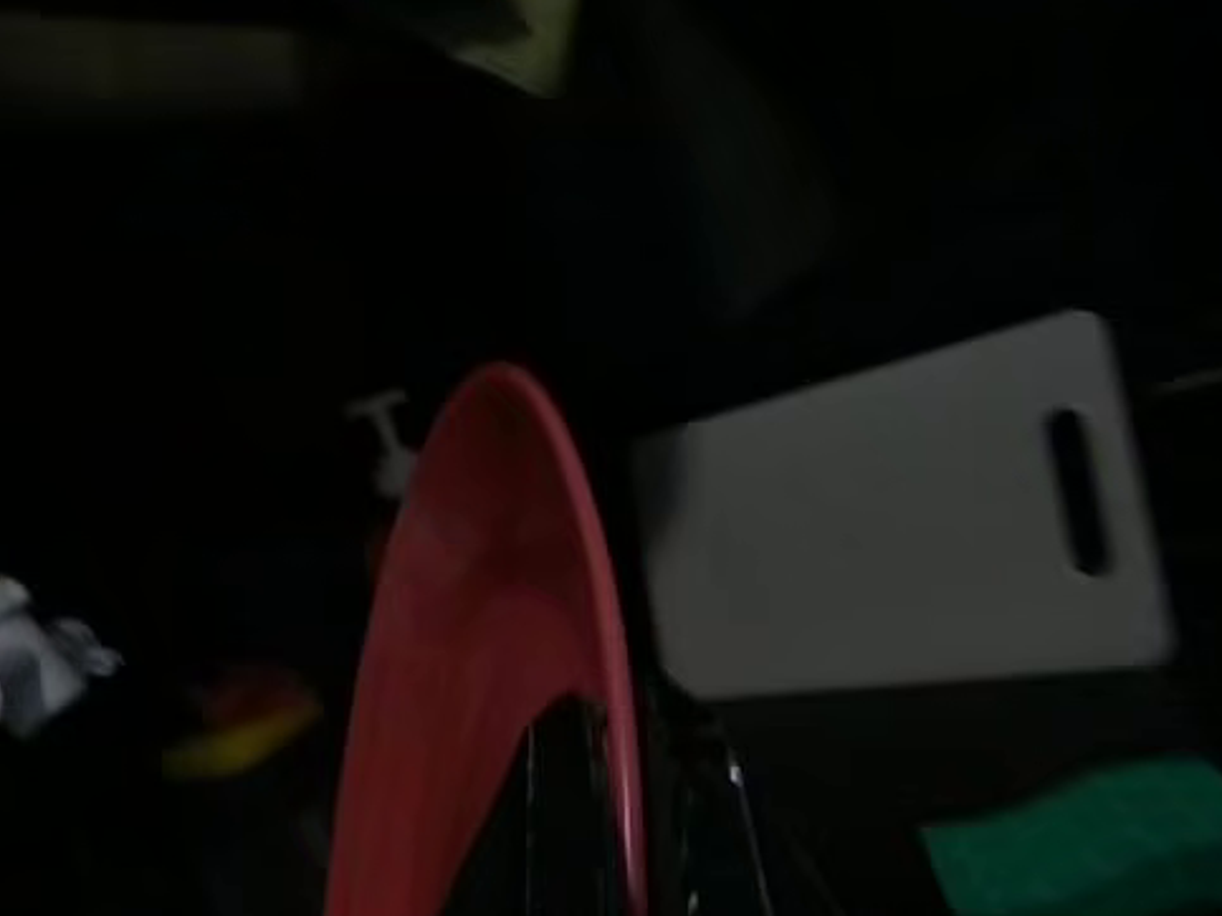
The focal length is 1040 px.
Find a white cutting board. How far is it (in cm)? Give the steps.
Position in the image: (856, 532)
Opposite edges: (649, 581), (1140, 483)
Apparent size = √((1140 − 649)² + (581 − 483)²) = 501 px
Actual size ≈ 30.7 cm
Depth = focal length × actual size ÷ apparent size = 1040 × 30.7 ÷ 501 = 63.7 cm
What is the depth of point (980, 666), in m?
0.578
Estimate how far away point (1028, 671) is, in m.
0.561
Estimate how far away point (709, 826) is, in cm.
8.3
